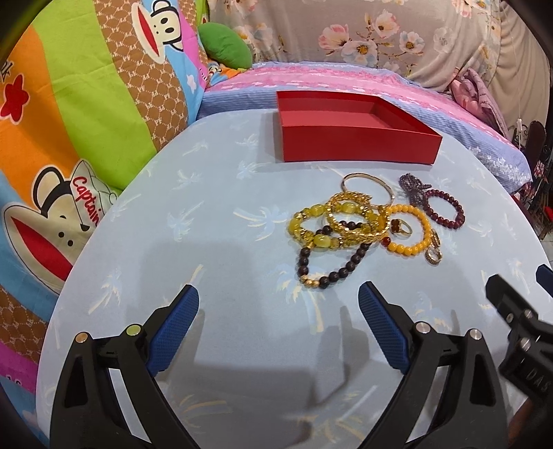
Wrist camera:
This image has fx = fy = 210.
Operator: Camera-to-spot at pixel (272, 374) range, in cm? Just the number.
Robot: 10.5
Operator: How much distance lies between the spot at pixel (314, 393) and the spot at pixel (216, 170), point to point, in cm? Just the number.
Robot: 25.8
Operator: Compare the depth of the spot at pixel (299, 260) and the spot at pixel (216, 170); which is closer to the camera?
Robot: spot at pixel (299, 260)
